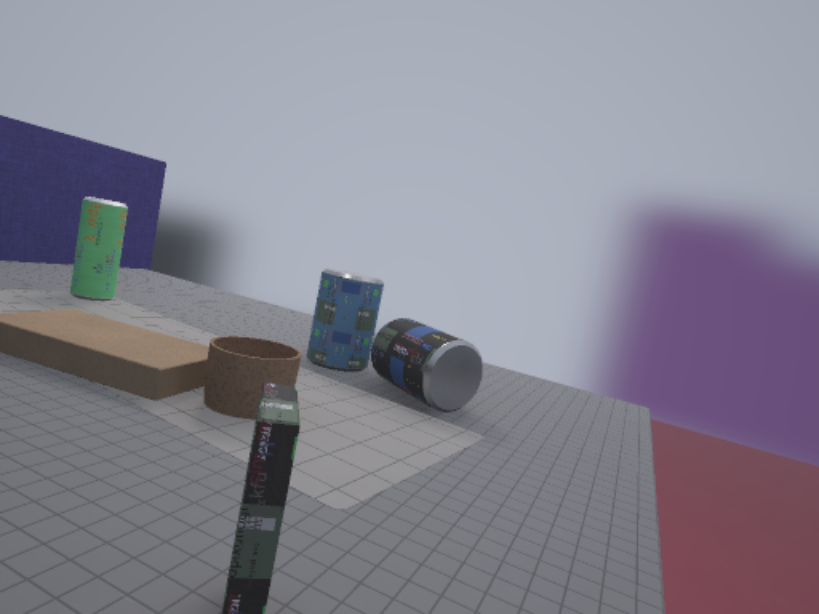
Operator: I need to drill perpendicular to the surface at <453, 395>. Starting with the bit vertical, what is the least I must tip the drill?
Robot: ~90 deg
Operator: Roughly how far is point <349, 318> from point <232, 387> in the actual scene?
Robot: ~0.22 meters
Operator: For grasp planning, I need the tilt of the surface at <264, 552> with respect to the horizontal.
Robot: ~90 deg
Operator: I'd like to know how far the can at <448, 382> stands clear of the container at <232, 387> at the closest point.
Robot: ~0.12 meters
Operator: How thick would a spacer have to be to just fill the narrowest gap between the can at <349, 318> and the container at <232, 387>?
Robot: ~0.14 meters
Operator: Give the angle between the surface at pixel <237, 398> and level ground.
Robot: ~85 deg
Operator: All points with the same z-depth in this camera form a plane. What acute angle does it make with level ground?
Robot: ~84 deg
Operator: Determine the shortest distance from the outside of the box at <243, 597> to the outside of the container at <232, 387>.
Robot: ~0.20 meters
